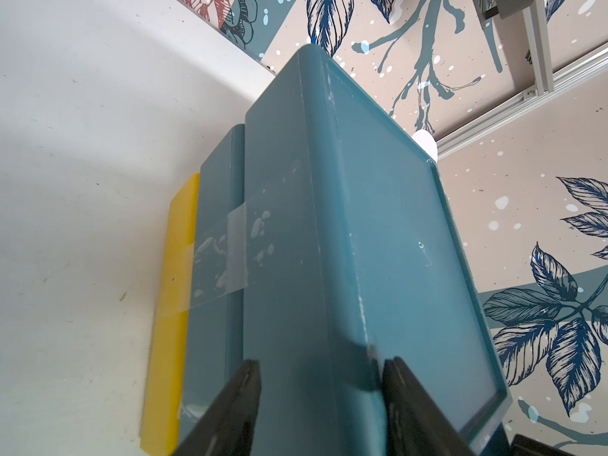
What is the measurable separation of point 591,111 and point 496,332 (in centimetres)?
54.5

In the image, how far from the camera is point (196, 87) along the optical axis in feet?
1.235

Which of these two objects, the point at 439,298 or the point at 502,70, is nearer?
the point at 439,298

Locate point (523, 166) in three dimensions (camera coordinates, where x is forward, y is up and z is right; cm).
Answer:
(62.9, 15.3, 58.0)

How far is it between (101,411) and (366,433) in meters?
0.227

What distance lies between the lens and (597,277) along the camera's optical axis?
501 mm

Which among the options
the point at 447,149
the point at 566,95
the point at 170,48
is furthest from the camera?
the point at 447,149

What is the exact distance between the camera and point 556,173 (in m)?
0.579

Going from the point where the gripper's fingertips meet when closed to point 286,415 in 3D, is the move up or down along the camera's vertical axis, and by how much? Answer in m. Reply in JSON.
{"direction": "down", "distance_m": 0.018}

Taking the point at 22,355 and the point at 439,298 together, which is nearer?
the point at 439,298

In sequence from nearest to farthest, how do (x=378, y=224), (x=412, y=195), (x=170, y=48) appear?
1. (x=378, y=224)
2. (x=412, y=195)
3. (x=170, y=48)

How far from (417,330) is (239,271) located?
0.098 metres

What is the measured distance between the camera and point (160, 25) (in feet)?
1.206

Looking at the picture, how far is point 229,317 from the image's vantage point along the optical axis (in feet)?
0.470

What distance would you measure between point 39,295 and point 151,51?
29.7 cm

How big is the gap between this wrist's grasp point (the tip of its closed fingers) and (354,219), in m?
0.059

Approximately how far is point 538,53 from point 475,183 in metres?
0.305

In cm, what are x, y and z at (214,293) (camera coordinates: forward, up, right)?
(16.2, -3.7, -5.4)

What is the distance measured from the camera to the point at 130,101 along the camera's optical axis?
0.996 feet

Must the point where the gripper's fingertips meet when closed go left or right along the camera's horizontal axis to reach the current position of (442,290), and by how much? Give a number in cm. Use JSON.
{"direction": "right", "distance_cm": 8.7}

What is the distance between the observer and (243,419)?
78mm

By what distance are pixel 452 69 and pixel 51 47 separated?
0.731 m

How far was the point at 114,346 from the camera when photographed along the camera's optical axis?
0.226m

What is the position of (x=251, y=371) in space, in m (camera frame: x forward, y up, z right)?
(0.087, -0.045, -0.017)

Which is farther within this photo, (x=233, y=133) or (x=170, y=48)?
(x=170, y=48)

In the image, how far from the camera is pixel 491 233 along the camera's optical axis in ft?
2.163

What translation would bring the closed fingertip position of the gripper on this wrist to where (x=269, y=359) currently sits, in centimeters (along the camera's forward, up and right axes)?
(1.6, -0.4, -2.2)
